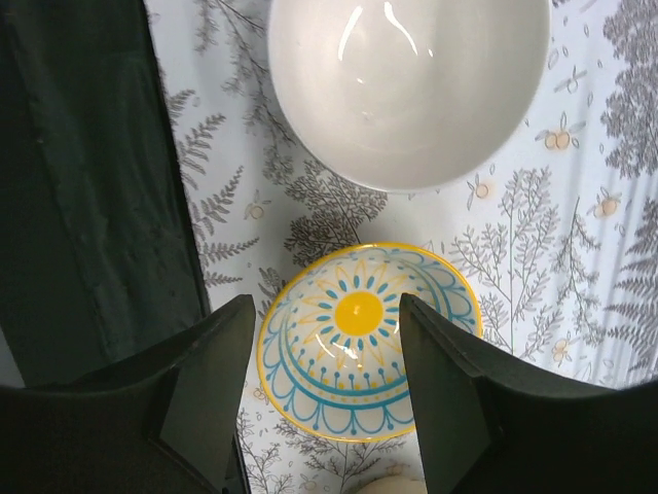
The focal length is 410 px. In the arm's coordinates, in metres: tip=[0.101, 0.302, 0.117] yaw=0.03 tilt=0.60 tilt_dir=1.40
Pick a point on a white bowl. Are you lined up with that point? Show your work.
White bowl: pixel (401, 93)
Going straight down, the gripper lands at: (313, 262)
Gap right in the image ~ 0.049 m
Gap up in the image ~ 0.081 m
Image right, in the arm's axes = (cos(yaw), sin(yaw)) = (cos(0.03), sin(0.03)) = (1.000, 0.030)
Image up, in the arm's axes = (-sin(yaw), cos(yaw)) = (-0.030, 1.000)
Move = gap right * image right + gap up * image up = 0.049 * (1.000, 0.030) + 0.081 * (-0.030, 1.000) = (0.047, 0.082) m
New position = tip + move = (0.101, 0.302) + (0.047, 0.082) = (0.148, 0.384) m
Length of the move = sqrt(0.047**2 + 0.082**2) = 0.095 m
Lined up (within 0.02 m)? 0.095 >= 0.02, so no
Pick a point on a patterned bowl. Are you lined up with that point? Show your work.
Patterned bowl: pixel (330, 350)
Going straight down, the gripper lands at: (313, 262)
Gap right in the image ~ 0.015 m
Gap up in the image ~ -0.073 m
Image right, in the arm's axes = (cos(yaw), sin(yaw)) = (cos(0.03), sin(0.03)) = (1.000, 0.030)
Image up, in the arm's axes = (-sin(yaw), cos(yaw)) = (-0.030, 1.000)
Move = gap right * image right + gap up * image up = 0.015 * (1.000, 0.030) + (-0.073) * (-0.030, 1.000) = (0.017, -0.073) m
New position = tip + move = (0.101, 0.302) + (0.017, -0.073) = (0.118, 0.229) m
Length of the move = sqrt(0.017**2 + (-0.073)**2) = 0.075 m
Lined up (within 0.02 m)? 0.075 >= 0.02, so no
